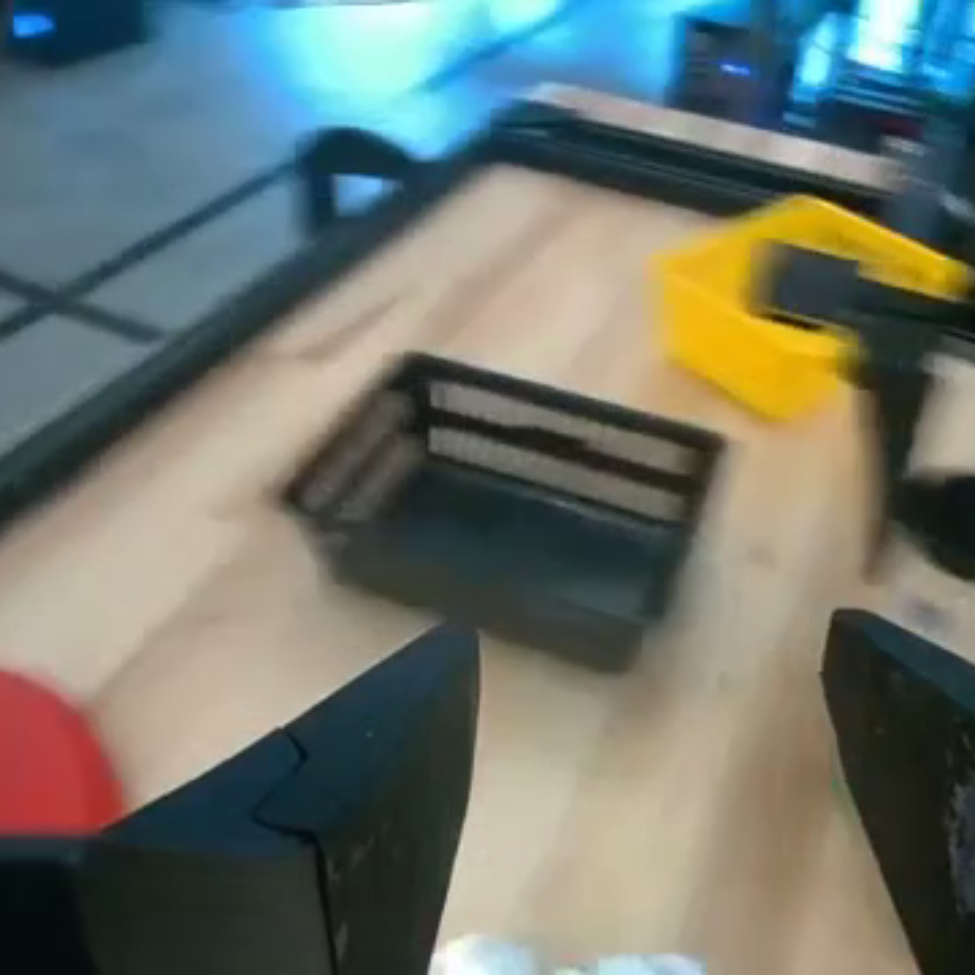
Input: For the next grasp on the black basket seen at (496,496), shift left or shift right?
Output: left
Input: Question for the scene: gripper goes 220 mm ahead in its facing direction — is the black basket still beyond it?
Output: Yes.
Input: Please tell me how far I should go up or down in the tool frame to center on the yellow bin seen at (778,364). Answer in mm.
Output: down 32
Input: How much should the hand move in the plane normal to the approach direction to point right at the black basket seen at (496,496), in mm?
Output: left 51, down 85
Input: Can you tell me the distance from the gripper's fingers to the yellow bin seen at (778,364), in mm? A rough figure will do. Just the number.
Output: 350
